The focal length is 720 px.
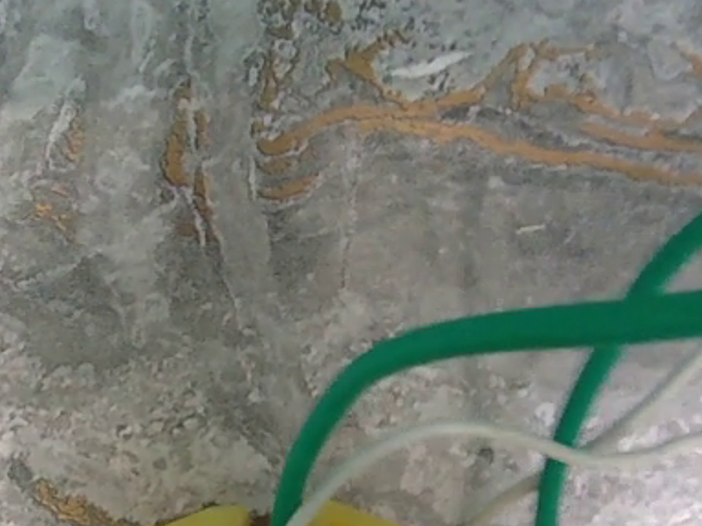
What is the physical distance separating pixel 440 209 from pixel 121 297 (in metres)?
0.04

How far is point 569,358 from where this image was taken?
0.10 m

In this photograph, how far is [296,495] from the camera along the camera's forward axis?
0.299ft

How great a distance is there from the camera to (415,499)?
0.333ft

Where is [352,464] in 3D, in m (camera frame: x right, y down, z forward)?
(0.000, 0.028, 0.099)

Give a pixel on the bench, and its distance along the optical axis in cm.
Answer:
(37,191), 8.8 cm

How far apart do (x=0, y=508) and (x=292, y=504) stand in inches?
1.54

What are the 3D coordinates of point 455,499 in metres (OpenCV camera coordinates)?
(0.014, 0.033, 0.103)

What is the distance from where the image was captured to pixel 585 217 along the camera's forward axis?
10.3 cm

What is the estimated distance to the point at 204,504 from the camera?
0.10 metres

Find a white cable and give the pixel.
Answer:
[460,429]

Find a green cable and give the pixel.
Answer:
[550, 323]

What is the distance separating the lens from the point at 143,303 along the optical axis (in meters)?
0.09

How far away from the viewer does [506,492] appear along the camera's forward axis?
0.10 m

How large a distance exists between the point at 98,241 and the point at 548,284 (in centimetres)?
6.1

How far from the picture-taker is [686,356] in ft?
0.35

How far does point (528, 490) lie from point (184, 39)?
7.8 cm
